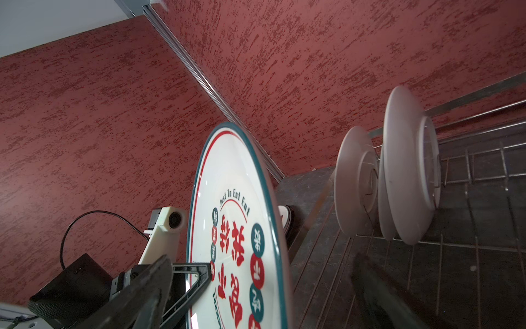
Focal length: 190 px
If you stood in front of the camera looking at it, would the plain white plate at (x=411, y=163) be on your right?
=> no
In standard image coordinates, is the x value of the dish rack at (x=461, y=270) less than half the image width?
=> no
